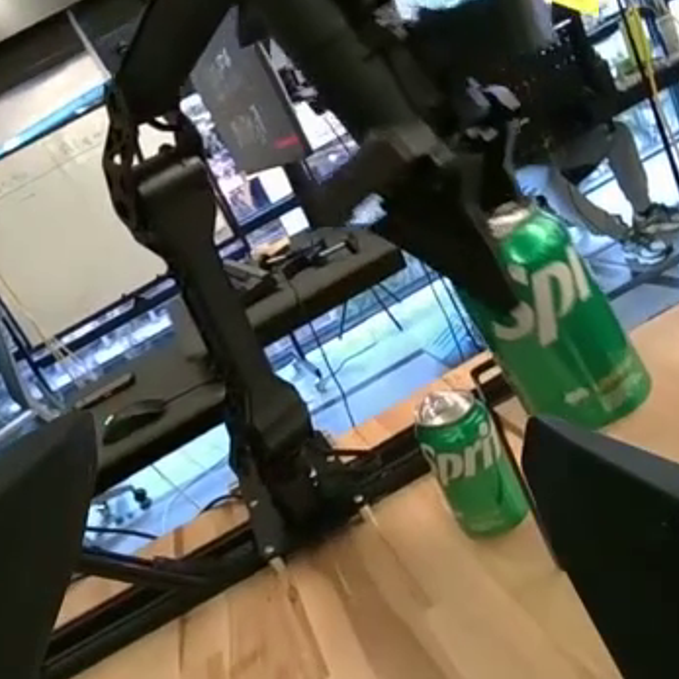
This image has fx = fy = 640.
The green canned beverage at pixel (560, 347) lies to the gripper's right.
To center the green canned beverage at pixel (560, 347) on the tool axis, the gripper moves 138mm to the right and 66mm down.
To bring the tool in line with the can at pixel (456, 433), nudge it right.
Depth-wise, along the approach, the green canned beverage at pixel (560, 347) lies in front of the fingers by 201mm.
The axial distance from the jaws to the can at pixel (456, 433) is 354mm.
